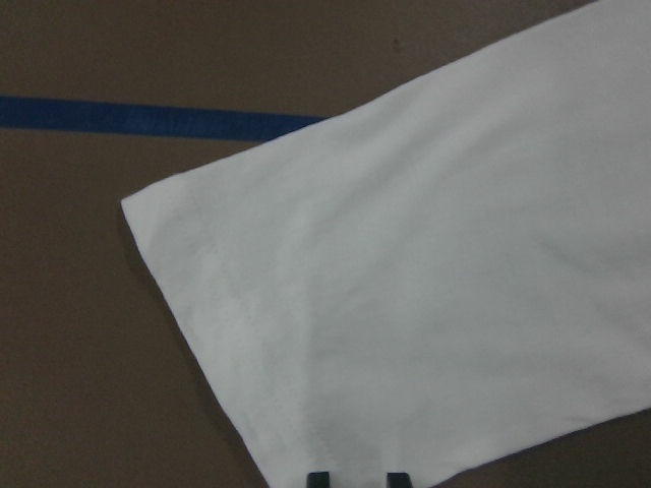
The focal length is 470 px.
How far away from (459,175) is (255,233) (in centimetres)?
8.1

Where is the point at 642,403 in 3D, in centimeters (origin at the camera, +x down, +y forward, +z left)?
(6.4, 19.2, -12.9)

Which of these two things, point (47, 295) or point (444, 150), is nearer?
point (47, 295)

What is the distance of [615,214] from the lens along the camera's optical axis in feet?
0.634

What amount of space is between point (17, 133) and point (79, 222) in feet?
0.116

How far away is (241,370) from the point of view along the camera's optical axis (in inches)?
6.52

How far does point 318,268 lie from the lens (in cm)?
17.2

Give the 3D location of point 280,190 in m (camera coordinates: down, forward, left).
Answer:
(-0.020, 0.170, 0.016)

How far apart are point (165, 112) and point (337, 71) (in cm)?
6.4

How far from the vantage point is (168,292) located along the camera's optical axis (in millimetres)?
163

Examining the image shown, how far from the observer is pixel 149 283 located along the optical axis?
0.531 ft

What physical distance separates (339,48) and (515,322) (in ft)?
0.409

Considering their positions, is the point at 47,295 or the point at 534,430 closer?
the point at 47,295

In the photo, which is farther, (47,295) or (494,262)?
(494,262)

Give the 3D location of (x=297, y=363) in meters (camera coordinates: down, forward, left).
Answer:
(0.042, 0.168, 0.010)

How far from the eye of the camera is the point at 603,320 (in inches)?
7.52

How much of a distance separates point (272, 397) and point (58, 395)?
7.0 centimetres

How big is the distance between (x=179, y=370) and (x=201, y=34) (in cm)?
11.8

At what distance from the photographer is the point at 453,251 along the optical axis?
0.181m

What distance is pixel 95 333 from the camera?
0.159 metres

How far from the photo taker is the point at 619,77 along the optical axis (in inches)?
7.71
